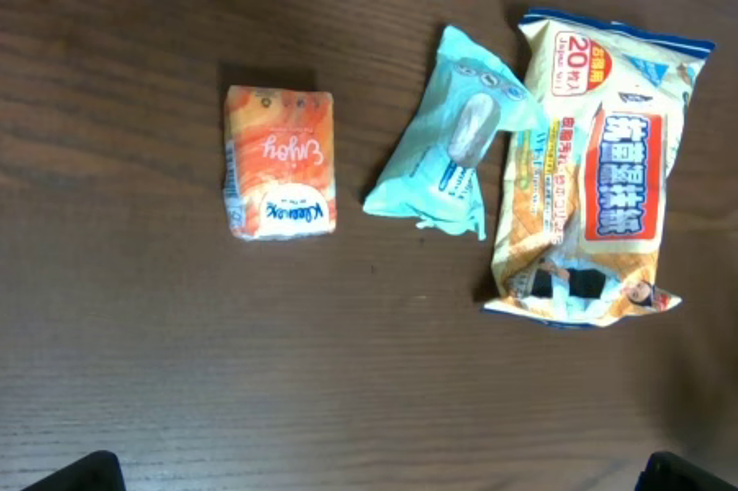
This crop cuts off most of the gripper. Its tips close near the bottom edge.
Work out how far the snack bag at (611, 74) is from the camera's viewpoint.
About 316 millimeters.
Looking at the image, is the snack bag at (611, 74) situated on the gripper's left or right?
Right.
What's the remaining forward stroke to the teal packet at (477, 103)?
About 245 millimeters.
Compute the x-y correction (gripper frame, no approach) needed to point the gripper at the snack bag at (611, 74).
Right 140 millimeters / up 52 millimeters.
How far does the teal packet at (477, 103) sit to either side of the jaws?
Right 56 millimeters.
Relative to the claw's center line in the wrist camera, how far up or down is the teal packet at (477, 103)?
Up 38 millimeters.
